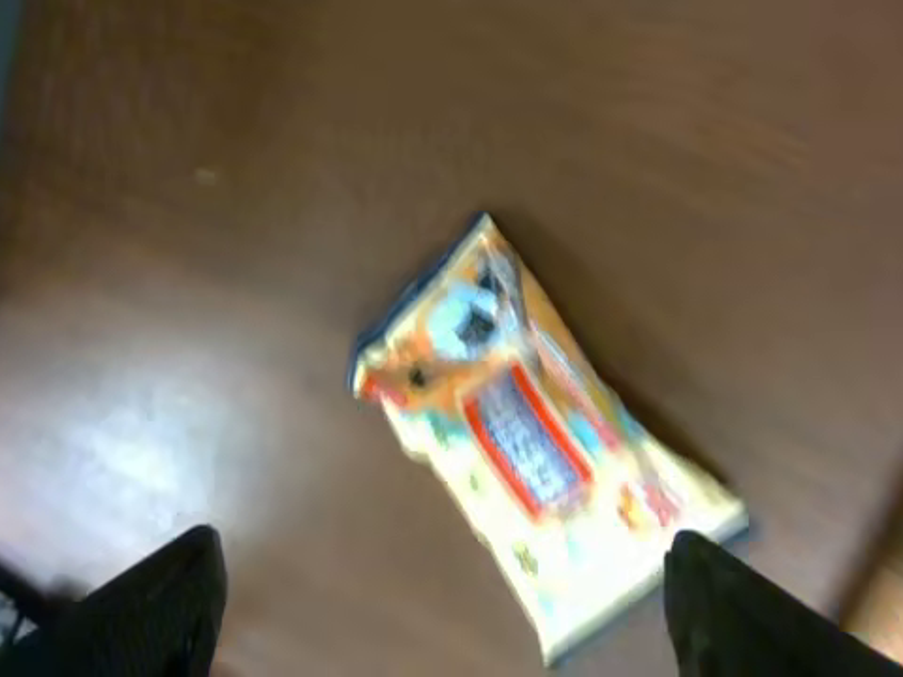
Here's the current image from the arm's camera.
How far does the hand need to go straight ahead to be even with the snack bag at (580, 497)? ~19.6 cm.
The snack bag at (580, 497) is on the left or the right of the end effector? Right.
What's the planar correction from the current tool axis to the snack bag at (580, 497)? Right 7.4 cm, down 14.7 cm.
